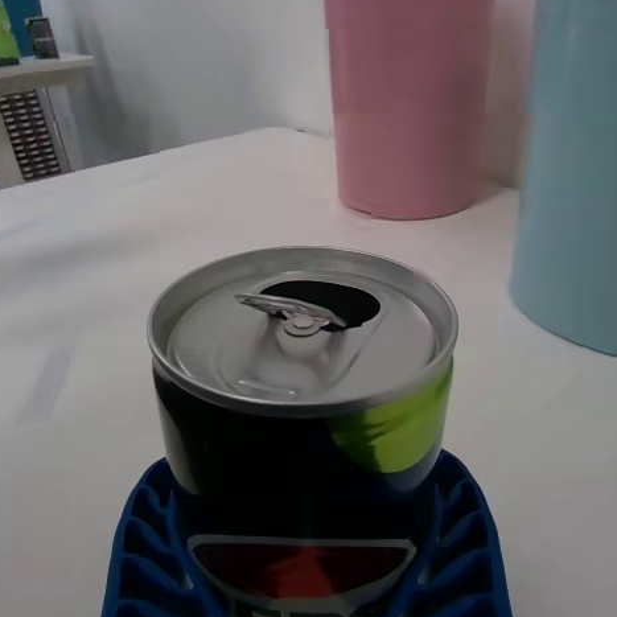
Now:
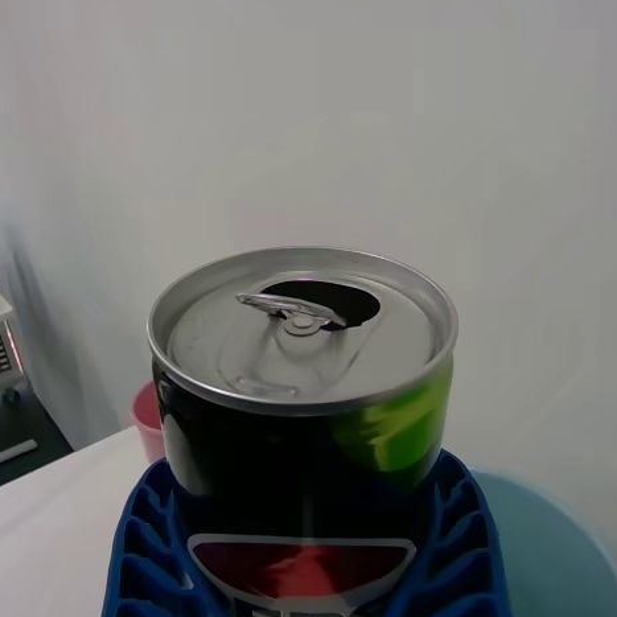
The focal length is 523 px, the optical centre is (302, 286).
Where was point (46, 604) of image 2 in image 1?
[203, 206]
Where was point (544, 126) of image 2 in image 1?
out of view
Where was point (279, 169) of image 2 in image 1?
out of view
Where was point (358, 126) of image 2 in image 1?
out of view
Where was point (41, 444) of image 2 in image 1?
hidden
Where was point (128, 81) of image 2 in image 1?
out of view
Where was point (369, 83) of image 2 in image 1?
out of view
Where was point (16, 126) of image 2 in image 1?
out of view
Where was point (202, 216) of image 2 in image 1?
out of view
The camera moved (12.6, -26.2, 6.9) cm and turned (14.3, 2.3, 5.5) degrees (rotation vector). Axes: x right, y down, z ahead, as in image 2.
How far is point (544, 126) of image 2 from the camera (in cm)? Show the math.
In image 1: out of view, so can't triangulate
Estimated depth: about 27.3 cm
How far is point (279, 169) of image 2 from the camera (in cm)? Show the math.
In image 1: out of view, so can't triangulate
Estimated depth: about 47.7 cm
